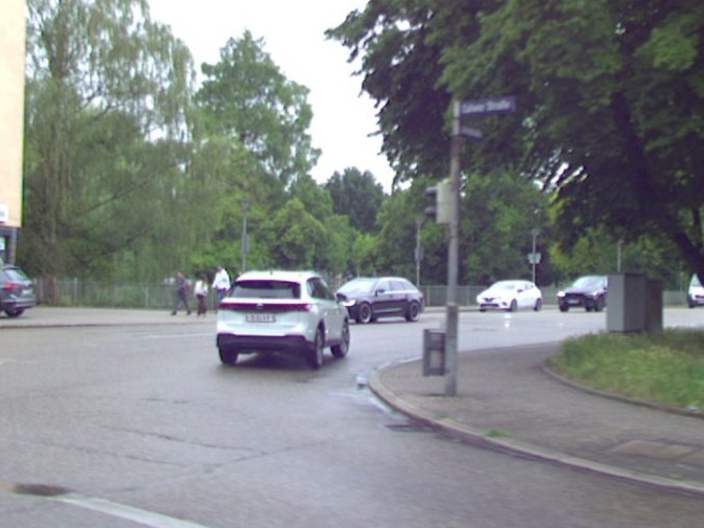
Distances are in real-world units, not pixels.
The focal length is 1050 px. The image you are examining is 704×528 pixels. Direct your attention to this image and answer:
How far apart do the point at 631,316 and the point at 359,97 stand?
22.9 feet

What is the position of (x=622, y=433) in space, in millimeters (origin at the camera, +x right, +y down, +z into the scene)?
(2810, 1711, 10986)

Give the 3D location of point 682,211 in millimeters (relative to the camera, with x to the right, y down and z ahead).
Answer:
(5936, -934, 19000)

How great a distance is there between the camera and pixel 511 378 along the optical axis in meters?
16.6

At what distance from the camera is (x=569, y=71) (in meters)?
14.9

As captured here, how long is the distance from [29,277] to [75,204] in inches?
160

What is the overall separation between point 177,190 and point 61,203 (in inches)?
429

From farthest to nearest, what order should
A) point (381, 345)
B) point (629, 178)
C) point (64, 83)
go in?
point (64, 83) > point (381, 345) > point (629, 178)

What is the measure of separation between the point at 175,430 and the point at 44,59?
4633 centimetres

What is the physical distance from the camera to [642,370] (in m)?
13.7

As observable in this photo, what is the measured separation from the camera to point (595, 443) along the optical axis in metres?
10.5

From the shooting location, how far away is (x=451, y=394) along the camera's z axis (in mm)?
14823

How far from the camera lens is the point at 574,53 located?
1488 cm

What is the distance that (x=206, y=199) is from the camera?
176 ft

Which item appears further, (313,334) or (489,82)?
(313,334)

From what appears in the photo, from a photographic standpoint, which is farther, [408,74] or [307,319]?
[408,74]

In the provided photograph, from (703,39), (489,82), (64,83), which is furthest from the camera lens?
(64,83)

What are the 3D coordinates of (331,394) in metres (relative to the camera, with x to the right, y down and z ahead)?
(-0.30, 1.81, 14.98)

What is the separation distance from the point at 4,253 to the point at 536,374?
1074 inches

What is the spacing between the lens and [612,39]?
15349mm

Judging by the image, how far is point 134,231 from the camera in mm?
51026

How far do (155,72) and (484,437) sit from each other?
4418cm
